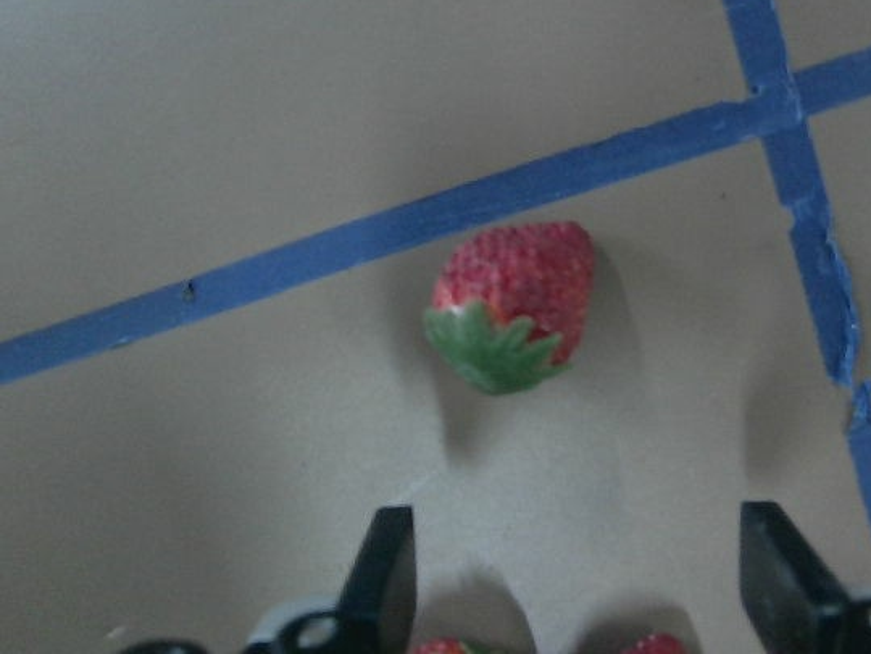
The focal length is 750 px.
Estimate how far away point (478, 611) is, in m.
0.18
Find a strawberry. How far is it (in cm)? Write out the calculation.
Location: (504, 322)
Edge pixels: (508, 226), (508, 391)
Apparent size = 391 - 226 = 165 px
Actual size ~ 3.3 cm
Distance = focal length * actual size / apparent size = 750 * 3.3 / 165 = 15.0 cm
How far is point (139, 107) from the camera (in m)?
0.17
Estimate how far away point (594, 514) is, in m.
0.17
